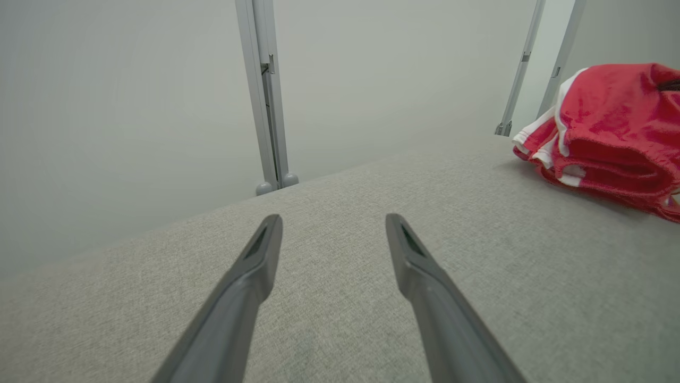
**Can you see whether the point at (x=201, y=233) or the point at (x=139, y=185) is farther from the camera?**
The point at (x=139, y=185)

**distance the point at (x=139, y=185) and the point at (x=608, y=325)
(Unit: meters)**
Roughly 0.608 metres

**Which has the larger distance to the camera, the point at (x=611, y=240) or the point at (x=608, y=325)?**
The point at (x=611, y=240)

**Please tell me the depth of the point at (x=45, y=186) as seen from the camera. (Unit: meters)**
Roughly 0.381 metres

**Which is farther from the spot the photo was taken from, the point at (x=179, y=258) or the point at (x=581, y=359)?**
The point at (x=179, y=258)

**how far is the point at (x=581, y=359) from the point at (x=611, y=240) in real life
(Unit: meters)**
Roughly 0.151 metres

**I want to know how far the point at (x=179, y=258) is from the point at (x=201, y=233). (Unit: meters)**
Roughly 0.036 metres

